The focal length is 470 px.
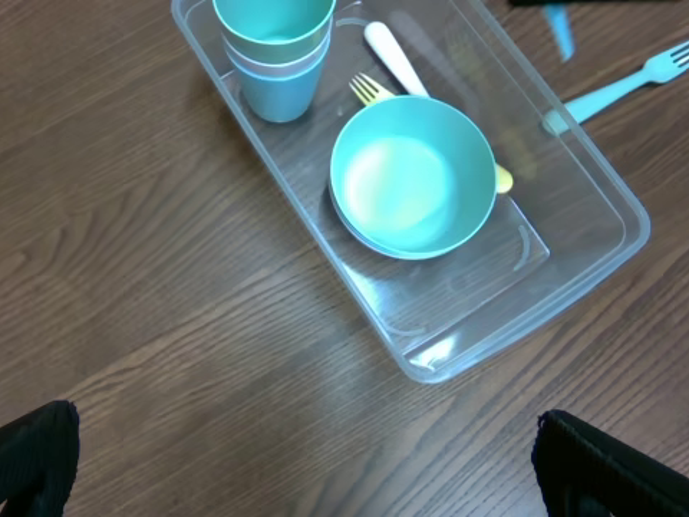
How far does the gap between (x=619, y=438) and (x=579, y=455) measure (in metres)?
0.355

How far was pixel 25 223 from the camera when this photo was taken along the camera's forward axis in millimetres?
372

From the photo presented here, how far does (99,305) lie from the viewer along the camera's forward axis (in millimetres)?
364

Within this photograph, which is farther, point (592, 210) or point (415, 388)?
point (415, 388)

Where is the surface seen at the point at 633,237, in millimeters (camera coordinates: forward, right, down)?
(304, 180, -13)

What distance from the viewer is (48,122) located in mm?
391

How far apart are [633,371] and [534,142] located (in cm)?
20.0

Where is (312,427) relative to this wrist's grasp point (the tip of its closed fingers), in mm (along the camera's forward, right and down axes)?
(264, -17, 96)

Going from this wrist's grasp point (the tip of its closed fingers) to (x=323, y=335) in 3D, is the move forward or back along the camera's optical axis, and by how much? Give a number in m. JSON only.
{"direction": "forward", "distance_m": 0.278}

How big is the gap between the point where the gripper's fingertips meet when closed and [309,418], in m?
0.281

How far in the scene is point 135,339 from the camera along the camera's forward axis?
361mm

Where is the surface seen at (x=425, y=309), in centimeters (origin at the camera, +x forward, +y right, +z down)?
(38.3, 6.4, 4.1)

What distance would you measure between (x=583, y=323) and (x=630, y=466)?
1.156ft

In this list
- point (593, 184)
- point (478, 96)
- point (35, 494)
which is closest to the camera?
point (35, 494)

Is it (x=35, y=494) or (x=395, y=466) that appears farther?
(x=395, y=466)

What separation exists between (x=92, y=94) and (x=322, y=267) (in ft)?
0.849

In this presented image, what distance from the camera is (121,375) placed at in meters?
0.355

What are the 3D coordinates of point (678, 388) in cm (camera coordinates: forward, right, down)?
(38.6, 26.3, 10.3)

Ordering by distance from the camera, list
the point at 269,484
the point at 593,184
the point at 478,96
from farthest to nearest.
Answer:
the point at 478,96 → the point at 269,484 → the point at 593,184

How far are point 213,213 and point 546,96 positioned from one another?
262mm

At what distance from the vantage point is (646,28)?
1.470 ft

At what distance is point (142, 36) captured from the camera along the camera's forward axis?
0.413 m

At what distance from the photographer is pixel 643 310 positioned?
39.6cm

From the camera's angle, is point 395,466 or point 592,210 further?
point 395,466

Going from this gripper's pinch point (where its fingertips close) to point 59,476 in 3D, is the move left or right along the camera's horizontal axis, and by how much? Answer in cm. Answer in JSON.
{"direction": "left", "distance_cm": 4.6}

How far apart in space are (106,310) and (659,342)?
0.447m

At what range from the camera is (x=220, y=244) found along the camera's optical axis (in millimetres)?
381
